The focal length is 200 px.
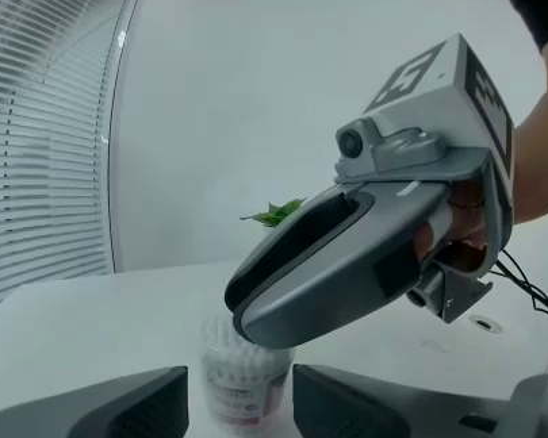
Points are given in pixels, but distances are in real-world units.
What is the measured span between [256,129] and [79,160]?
550 millimetres

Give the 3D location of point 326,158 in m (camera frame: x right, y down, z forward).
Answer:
(0.172, -0.199, 0.675)

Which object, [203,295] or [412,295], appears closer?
[412,295]

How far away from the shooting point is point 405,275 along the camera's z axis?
84 millimetres

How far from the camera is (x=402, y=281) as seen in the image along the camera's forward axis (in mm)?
84

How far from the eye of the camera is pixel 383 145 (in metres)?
0.126

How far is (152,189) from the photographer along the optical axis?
66.9 cm

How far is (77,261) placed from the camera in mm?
411

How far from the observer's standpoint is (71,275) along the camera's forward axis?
0.383 meters

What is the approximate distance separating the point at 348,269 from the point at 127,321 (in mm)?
276

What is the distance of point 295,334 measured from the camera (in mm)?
83

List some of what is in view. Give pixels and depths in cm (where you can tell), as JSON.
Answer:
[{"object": "cotton swab container", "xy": [246, 392]}, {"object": "white table", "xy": [62, 327], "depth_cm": 14.7}]

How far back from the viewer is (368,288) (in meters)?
0.083

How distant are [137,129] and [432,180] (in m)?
0.789

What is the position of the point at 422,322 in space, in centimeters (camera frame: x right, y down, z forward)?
(26.9, 16.6, 29.2)

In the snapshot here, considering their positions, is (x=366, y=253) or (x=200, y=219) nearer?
(x=366, y=253)

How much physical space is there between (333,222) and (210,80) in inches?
31.37

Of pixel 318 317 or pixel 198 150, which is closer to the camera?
pixel 318 317
